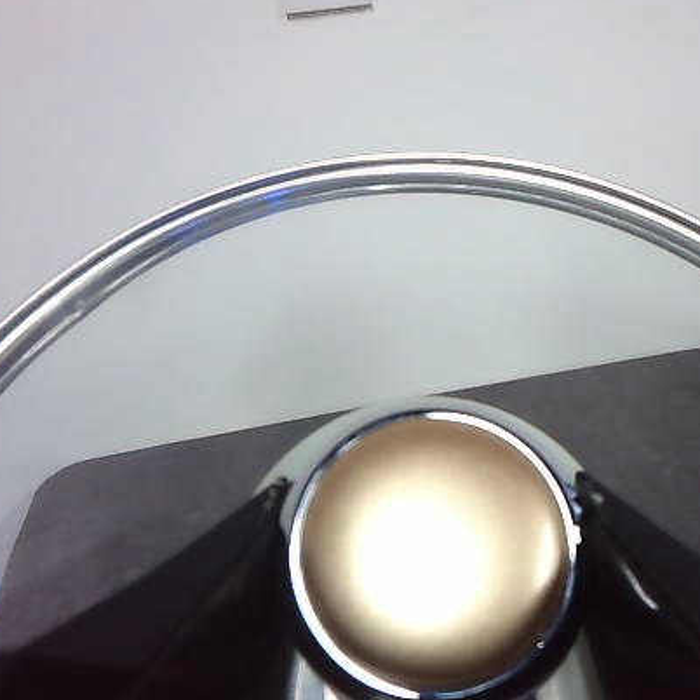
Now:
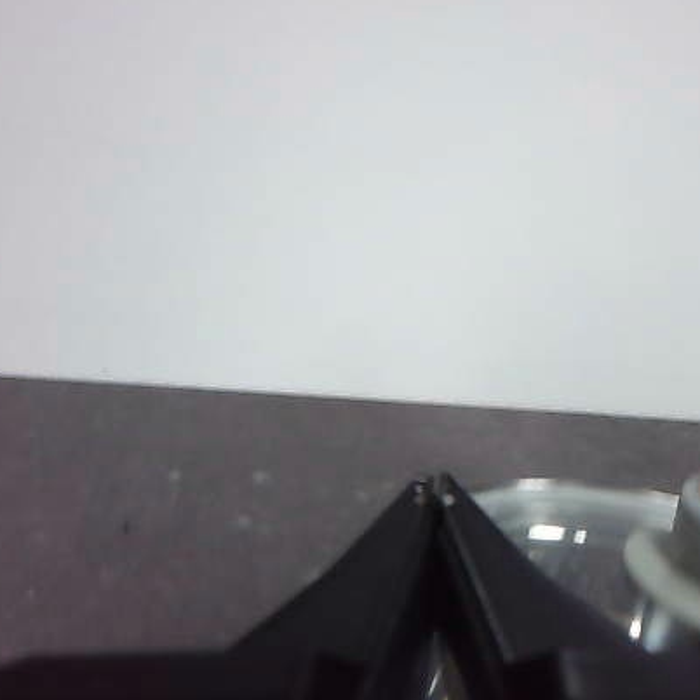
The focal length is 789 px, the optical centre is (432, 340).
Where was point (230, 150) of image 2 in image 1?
[337, 230]
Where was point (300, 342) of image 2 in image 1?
[429, 355]
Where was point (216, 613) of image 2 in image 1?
hidden
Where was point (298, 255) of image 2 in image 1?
[411, 292]
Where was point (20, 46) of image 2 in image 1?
[156, 202]
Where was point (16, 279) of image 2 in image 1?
[206, 369]
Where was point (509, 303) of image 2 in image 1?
[600, 278]
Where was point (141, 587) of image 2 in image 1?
hidden
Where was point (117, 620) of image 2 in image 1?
hidden
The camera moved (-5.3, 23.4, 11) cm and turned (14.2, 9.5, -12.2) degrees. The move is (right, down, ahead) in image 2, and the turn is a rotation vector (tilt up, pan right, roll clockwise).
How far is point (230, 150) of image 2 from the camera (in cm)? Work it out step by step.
Match in image 1: (337, 230)
Lens distortion: small
Without the rotation = (337, 230) rotated by (-14.2, -9.5, 12.2) degrees = (207, 393)
Shift in y = 393 − 150 = 243 px
Pixels from centre = 393 − 340 = 53 px
Depth = (focal length × move down − pixels from centre × move ahead) ÷ shift = (789 × 23.4 − 53 × 11) ÷ 243 = (18462.6 − 583) ÷ 243 = 17879.6 ÷ 243 = 73.6 cm
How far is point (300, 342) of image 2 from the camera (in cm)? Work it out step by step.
Match in image 1: (429, 355)
Lens distortion: small
Without the rotation = (429, 355) rotated by (-14.2, -9.5, 12.2) degrees = (270, 541)
Shift in y = 541 − 342 = 199 px
Pixels from centre = 541 − 340 = 201 px
Depth = (focal length × move down − pixels from centre × move ahead) ÷ shift = (789 × 23.4 − 201 × 11) ÷ 199 = (18462.6 − 2211) ÷ 199 = 16251.6 ÷ 199 = 81.7 cm
